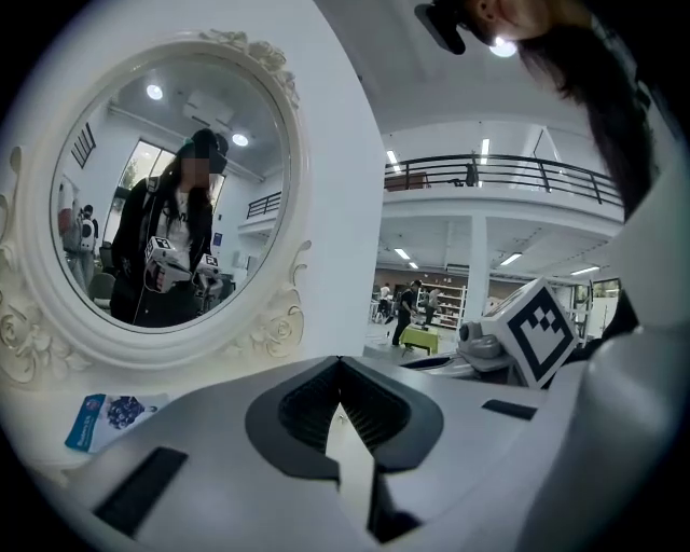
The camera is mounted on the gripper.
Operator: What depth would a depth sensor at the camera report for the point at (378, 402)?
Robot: ~6.7 centimetres.
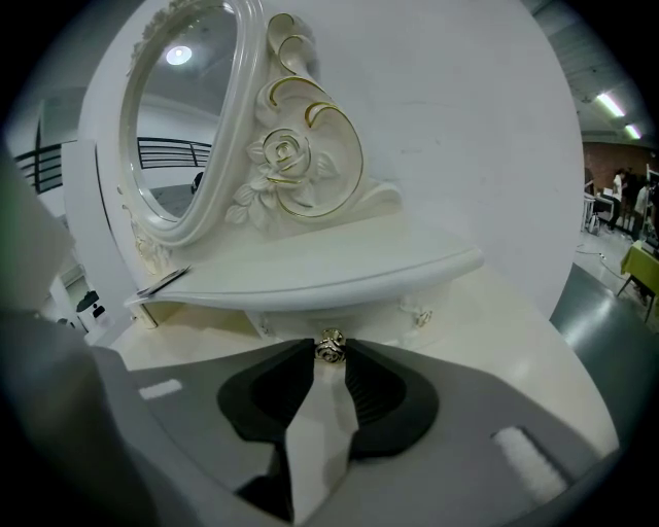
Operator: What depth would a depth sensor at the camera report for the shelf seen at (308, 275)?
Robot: ~9.2 centimetres.
